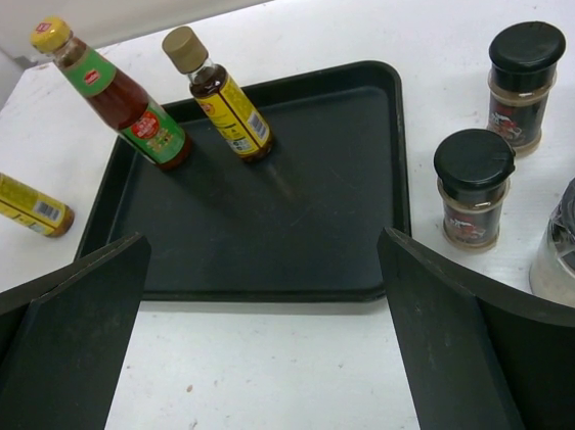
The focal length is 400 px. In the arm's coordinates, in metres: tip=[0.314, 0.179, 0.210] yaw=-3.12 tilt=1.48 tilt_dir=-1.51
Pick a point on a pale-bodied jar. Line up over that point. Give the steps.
Pale-bodied jar: at (571, 247)
Spot straight below the gripper: (372, 347)
Offset right in the image ≈ 0.117 m
Offset up in the image ≈ 0.013 m
Image right, in the arm's axes = (cos(yaw), sin(yaw)) = (cos(-3.12), sin(-3.12)) = (-1.000, -0.022)
Image up, in the arm's axes = (-sin(yaw), cos(yaw)) = (0.022, -1.000)
Move = offset right × image right + offset up × image up = 0.117 × (-1.000, -0.022) + 0.013 × (0.022, -1.000) = (-0.117, -0.016) m
Target = tip + move = (0.314, 0.179) + (-0.117, -0.016) = (0.197, 0.163) m
Length of the move = √((-0.117)² + (-0.016)²) = 0.118 m
Lined up before moving (within 0.02 m)? 0.118 ≥ 0.02, so no
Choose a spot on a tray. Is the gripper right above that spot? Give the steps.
Tray: at (255, 217)
Spot straight below the gripper: (372, 347)
Offset right in the image ≈ -0.094 m
Offset up in the image ≈ 0.128 m
Image right, in the arm's axes = (cos(yaw), sin(yaw)) = (cos(-3.12), sin(-3.12)) = (-1.000, -0.022)
Image up, in the arm's axes = (-sin(yaw), cos(yaw)) = (0.022, -1.000)
Move = offset right × image right + offset up × image up = -0.094 × (-1.000, -0.022) + 0.128 × (0.022, -1.000) = (0.097, -0.126) m
Target = tip + move = (0.314, 0.179) + (0.097, -0.126) = (0.411, 0.053) m
Length of the move = √(0.097² + (-0.126)²) = 0.159 m
Lined up (within 0.02 m)? 0.159 ≥ 0.02, so no
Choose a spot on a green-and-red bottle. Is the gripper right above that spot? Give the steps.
Green-and-red bottle: at (126, 104)
Spot straight below the gripper: (372, 347)
Offset right in the image ≈ -0.182 m
Offset up in the image ≈ 0.216 m
Image right, in the arm's axes = (cos(yaw), sin(yaw)) = (cos(-3.12), sin(-3.12)) = (-1.000, -0.022)
Image up, in the arm's axes = (-sin(yaw), cos(yaw)) = (0.022, -1.000)
Move = offset right × image right + offset up × image up = -0.182 × (-1.000, -0.022) + 0.216 × (0.022, -1.000) = (0.187, -0.212) m
Target = tip + move = (0.314, 0.179) + (0.187, -0.212) = (0.501, -0.033) m
Length of the move = √(0.187² + (-0.212)²) = 0.283 m
Lined up (within 0.02 m)? 0.283 ≥ 0.02, so no
